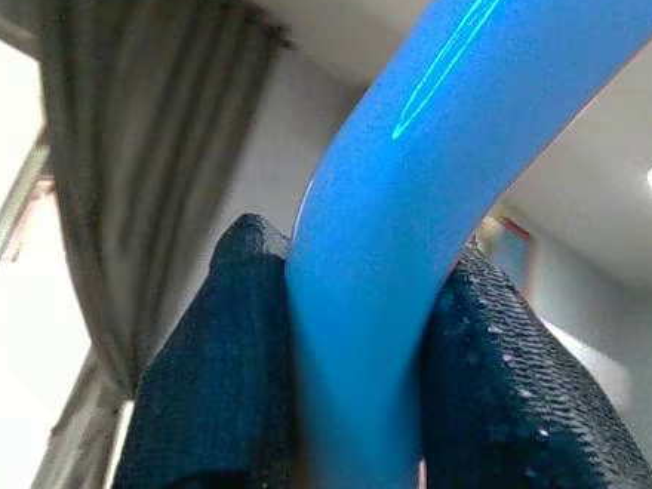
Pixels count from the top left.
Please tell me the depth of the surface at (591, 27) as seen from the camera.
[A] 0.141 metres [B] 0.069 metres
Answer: B
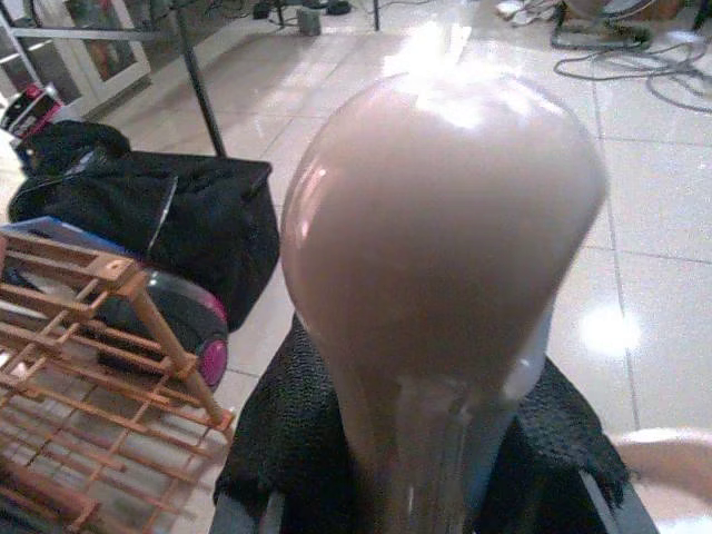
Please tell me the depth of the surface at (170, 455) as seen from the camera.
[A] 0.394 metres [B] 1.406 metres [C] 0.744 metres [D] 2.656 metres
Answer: C
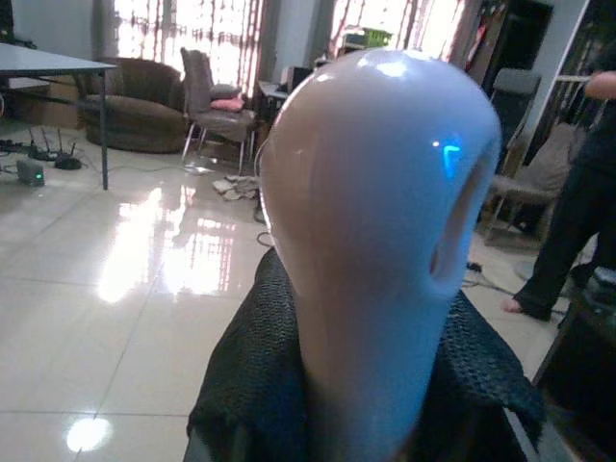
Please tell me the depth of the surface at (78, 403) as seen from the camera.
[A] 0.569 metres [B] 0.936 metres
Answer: B
